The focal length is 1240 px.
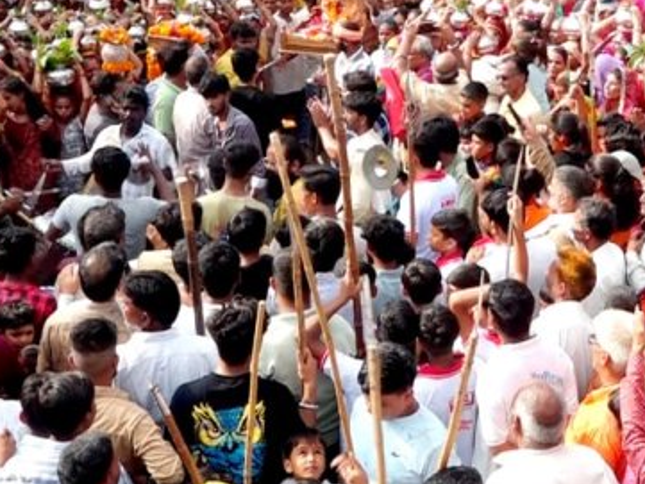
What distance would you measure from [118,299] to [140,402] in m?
0.59

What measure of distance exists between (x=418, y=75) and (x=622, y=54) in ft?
5.59

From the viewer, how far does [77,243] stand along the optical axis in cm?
567

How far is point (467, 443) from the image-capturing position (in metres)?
4.23

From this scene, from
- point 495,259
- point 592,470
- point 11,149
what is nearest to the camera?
point 592,470

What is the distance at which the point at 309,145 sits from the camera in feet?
27.7

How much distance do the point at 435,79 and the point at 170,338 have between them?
3562 millimetres

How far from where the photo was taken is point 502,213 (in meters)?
5.14

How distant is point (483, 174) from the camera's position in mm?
6120

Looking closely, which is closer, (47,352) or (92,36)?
(47,352)

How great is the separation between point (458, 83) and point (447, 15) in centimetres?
203

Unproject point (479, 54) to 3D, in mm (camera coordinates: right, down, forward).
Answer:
(1099, -1311, 8533)

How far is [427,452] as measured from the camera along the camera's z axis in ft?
12.1

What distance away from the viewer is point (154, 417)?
170 inches

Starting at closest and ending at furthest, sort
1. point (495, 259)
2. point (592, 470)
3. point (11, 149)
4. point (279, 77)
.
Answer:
point (592, 470), point (495, 259), point (11, 149), point (279, 77)

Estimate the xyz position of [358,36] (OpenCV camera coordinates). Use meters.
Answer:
(0.26, -1.49, 8.86)

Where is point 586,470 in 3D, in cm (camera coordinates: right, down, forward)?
(70, 61, 329)

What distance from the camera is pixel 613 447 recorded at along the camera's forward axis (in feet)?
12.0

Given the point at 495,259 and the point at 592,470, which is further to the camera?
the point at 495,259

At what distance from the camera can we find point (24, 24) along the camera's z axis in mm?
8537

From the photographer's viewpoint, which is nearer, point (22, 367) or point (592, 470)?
point (592, 470)

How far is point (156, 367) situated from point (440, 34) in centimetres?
500

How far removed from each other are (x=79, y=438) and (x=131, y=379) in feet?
2.91
